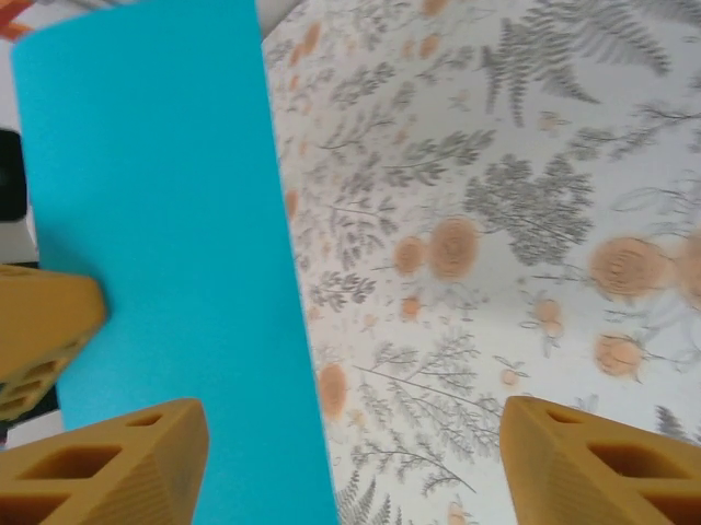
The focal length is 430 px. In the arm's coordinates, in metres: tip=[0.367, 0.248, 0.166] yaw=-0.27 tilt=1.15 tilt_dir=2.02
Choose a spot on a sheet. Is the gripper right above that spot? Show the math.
Sheet: pixel (164, 219)
Where the gripper would land: (661, 402)
Gap right in the image ≈ -0.051 m
Gap up in the image ≈ 0.056 m
Image right, in the arm's axes = (cos(yaw), sin(yaw)) = (cos(-0.27), sin(-0.27)) = (0.964, -0.267)
Image up, in the arm's axes = (-sin(yaw), cos(yaw)) = (0.267, 0.964)
Move = gap right × image right + gap up × image up = -0.051 × (0.964, -0.267) + 0.056 × (0.267, 0.964) = (-0.034, 0.068) m
Goal = tip + move = (0.367, 0.248) + (-0.034, 0.068) = (0.333, 0.316) m
Length of the move = √((-0.034)² + 0.068²) = 0.076 m
Lined up (within 0.02 m)? 0.076 ≥ 0.02, so no
